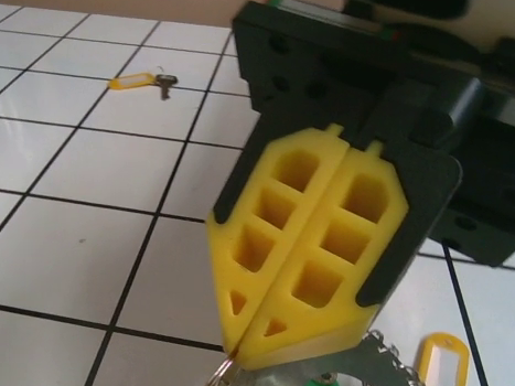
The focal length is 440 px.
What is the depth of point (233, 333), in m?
0.115
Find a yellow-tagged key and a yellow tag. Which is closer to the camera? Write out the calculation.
Yellow-tagged key: pixel (140, 79), depth ≈ 45.3 cm
Yellow tag: pixel (443, 358), depth ≈ 23.4 cm
Compare the depths: 23.4 < 45.3
Closer: yellow tag
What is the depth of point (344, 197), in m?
0.110
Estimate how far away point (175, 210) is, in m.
0.314
